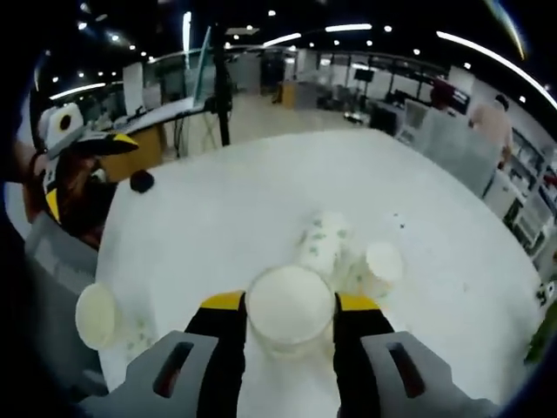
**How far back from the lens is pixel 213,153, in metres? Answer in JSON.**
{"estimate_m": 0.514}

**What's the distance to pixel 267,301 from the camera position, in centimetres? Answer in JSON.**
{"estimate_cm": 9.3}

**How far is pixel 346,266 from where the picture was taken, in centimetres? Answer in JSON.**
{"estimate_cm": 25.6}

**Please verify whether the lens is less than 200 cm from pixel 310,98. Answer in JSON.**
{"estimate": false}

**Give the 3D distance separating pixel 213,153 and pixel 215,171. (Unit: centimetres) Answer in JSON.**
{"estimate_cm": 11.8}

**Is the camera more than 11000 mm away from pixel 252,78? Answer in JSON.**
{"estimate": false}

